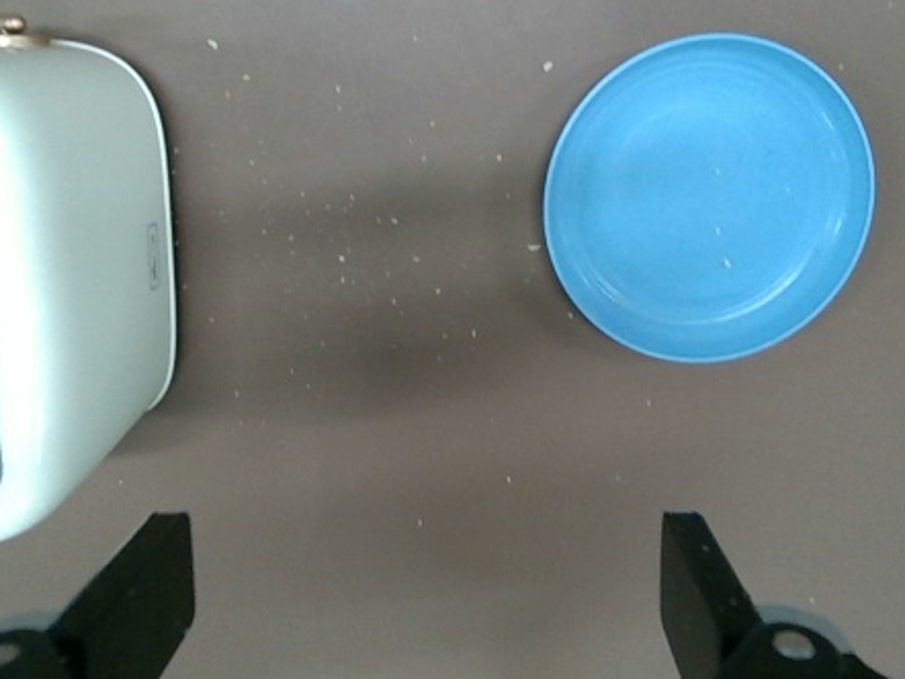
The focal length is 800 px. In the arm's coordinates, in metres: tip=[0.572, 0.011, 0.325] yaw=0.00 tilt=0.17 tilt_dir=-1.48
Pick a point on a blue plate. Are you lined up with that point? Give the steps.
Blue plate: pixel (711, 174)
Where the gripper would land: (453, 192)
Offset right in the image ≈ 0.158 m
Offset up in the image ≈ 0.007 m
Image right, in the arm's axes = (cos(yaw), sin(yaw)) = (cos(0.00), sin(0.00)) = (1.000, 0.000)
Image up, in the arm's axes = (-sin(yaw), cos(yaw)) = (0.000, 1.000)
Move = offset right × image right + offset up × image up = 0.158 × (1.000, 0.000) + 0.007 × (0.000, 1.000) = (0.158, 0.007) m
New position = tip + move = (0.572, 0.011) + (0.158, 0.007) = (0.730, 0.018) m
Length of the move = √(0.158² + 0.007²) = 0.158 m
Lined up (within 0.02 m)? 0.158 ≥ 0.02, so no
